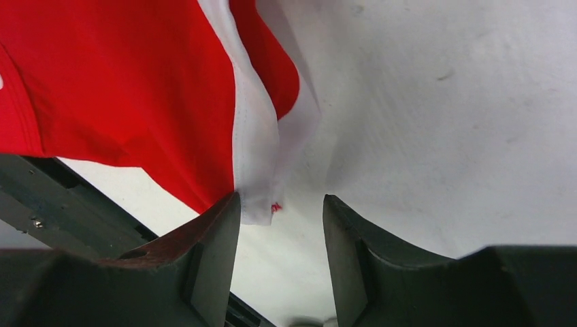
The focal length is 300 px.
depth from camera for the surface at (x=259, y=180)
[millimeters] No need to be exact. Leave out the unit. 146
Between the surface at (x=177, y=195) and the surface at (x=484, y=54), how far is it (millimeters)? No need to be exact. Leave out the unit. 162
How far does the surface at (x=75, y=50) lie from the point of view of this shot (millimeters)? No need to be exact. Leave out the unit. 129
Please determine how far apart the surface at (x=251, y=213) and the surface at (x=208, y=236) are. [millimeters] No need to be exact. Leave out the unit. 77
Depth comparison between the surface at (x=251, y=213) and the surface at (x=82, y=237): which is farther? surface at (x=82, y=237)
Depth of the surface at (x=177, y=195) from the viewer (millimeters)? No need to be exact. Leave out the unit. 175
